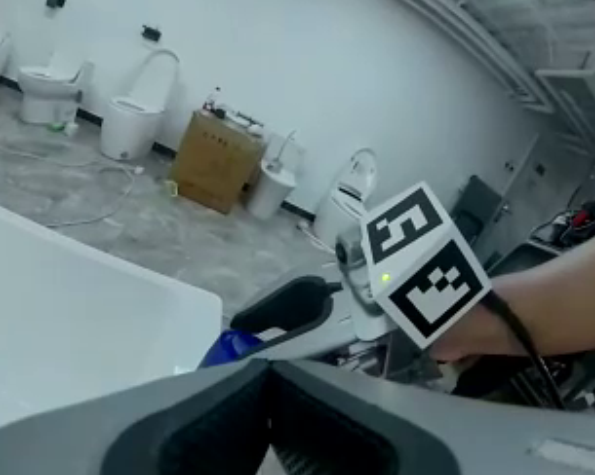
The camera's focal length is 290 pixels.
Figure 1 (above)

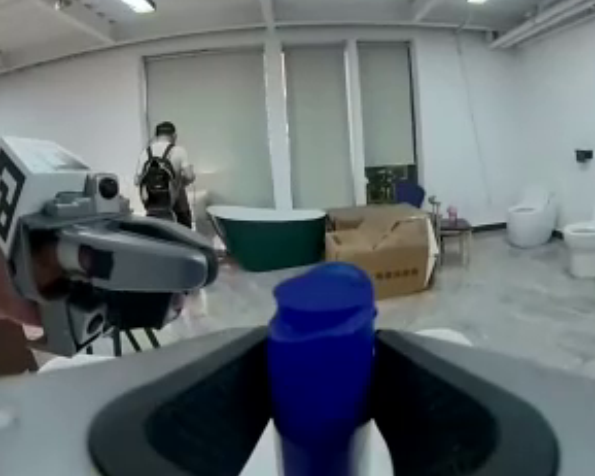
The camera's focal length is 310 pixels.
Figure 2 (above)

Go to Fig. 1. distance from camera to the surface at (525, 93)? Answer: It's roughly 9.4 ft from the lens.
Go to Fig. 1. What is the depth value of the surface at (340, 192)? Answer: I'd estimate 10.4 ft.
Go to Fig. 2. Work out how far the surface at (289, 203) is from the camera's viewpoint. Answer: I'd estimate 12.7 ft.
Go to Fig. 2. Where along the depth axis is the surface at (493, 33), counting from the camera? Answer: 10.2 ft or so.
